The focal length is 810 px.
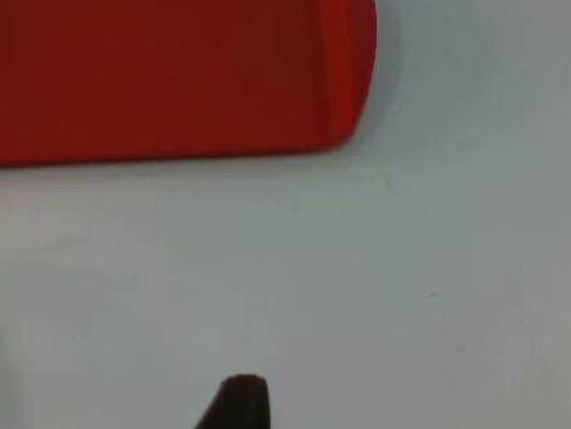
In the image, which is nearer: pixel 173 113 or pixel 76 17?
pixel 173 113

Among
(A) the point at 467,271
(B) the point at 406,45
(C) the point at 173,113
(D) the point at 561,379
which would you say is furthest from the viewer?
(B) the point at 406,45

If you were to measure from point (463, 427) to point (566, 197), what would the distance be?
0.17 metres

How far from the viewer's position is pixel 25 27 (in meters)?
0.62

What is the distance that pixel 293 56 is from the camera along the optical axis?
1.936ft

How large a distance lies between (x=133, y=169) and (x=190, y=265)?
8.9 cm

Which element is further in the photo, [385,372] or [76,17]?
[76,17]

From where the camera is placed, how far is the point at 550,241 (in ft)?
1.57

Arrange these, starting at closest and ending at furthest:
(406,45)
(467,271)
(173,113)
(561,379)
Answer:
(561,379)
(467,271)
(173,113)
(406,45)

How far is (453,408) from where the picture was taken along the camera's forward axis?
415 millimetres

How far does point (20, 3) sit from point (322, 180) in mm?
298

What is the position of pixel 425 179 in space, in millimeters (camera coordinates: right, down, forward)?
(89, -23, 514)

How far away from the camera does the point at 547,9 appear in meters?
0.61

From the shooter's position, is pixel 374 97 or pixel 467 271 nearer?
pixel 467 271

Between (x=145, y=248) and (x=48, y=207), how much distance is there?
0.07 m

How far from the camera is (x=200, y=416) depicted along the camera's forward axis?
41.9 centimetres

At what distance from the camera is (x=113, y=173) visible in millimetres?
527

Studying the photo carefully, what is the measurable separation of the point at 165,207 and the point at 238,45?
0.16 m

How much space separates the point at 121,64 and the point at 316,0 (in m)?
0.16

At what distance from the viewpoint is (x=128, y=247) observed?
49.0 cm

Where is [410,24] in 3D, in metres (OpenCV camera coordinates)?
(0.095, -0.144, 0.611)

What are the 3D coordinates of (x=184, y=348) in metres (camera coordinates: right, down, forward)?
(-0.055, 0.073, 0.445)

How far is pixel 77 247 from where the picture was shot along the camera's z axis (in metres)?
0.49
